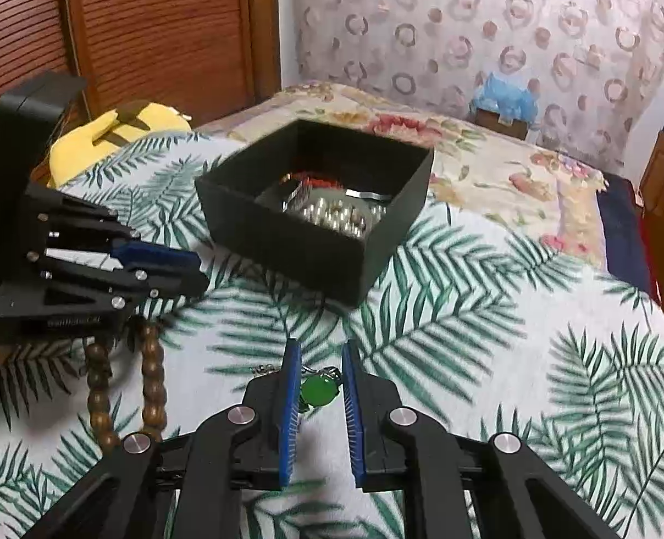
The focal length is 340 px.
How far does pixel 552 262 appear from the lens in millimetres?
232

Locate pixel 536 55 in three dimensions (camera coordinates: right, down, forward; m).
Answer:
(1.134, -1.171, 1.332)

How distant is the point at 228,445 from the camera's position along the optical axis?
6.7 cm

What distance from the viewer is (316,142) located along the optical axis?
28.8 centimetres

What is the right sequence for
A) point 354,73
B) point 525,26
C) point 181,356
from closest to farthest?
point 181,356 → point 525,26 → point 354,73

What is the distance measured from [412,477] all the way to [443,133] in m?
1.218

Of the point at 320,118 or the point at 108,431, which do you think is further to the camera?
the point at 320,118

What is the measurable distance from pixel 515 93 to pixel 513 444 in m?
2.020

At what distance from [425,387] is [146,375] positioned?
0.505 feet

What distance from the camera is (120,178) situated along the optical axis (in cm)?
33.6

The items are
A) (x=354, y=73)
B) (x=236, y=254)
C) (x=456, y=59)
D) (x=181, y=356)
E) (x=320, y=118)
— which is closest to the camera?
(x=181, y=356)

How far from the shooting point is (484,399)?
0.163 meters

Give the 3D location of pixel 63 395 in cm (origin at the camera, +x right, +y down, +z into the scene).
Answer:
(-16.8, 8.0, 15.2)

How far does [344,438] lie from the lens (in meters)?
0.152

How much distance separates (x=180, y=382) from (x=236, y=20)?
134.9 centimetres

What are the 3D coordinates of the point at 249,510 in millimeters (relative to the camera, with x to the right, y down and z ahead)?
(-37, 111, 123)

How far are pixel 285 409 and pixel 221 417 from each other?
1.8 cm

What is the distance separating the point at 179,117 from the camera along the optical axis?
2.268ft

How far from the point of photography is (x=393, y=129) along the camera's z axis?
110.4cm

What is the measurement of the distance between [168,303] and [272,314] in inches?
2.91

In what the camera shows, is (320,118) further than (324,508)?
Yes

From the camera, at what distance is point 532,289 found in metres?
0.217

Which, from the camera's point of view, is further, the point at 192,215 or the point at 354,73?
the point at 354,73
